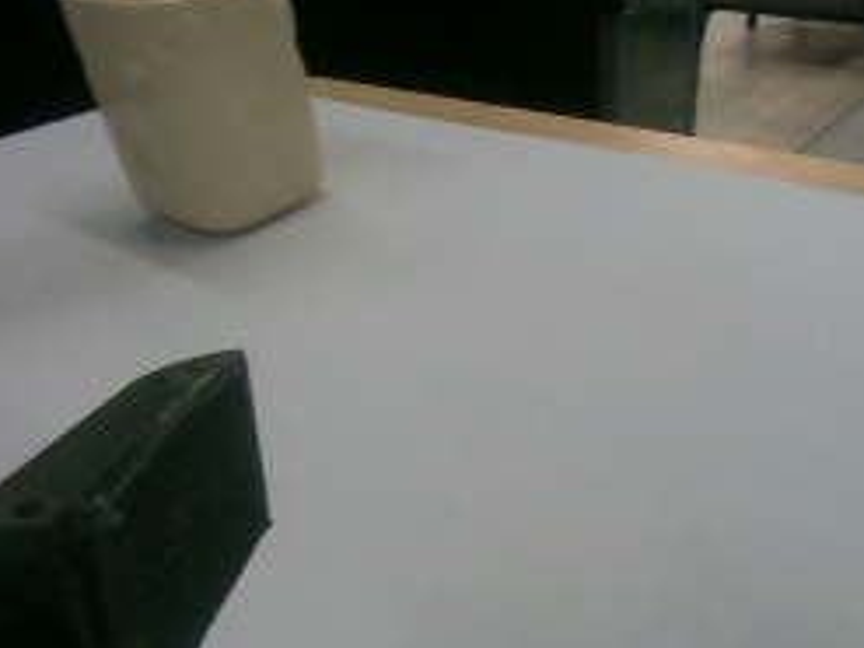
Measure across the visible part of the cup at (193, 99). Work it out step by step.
Physical span ≈ 9.5 cm
Edge pixels: (107, 119), (305, 75)
Span in the image = sqrt((305 - 107)^2 + (119 - 75)^2) = 203 px
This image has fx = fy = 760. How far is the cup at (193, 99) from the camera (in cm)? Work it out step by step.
Distance = focal length * physical span / span in the image = 760 * 9.5 / 203 = 35.6 cm
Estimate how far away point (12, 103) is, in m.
0.733
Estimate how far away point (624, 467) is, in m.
0.236
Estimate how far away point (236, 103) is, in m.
0.351
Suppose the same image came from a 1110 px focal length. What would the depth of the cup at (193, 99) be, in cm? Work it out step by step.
Distance = focal length * physical span / span in the image = 1110 * 9.5 / 203 = 51.9 cm
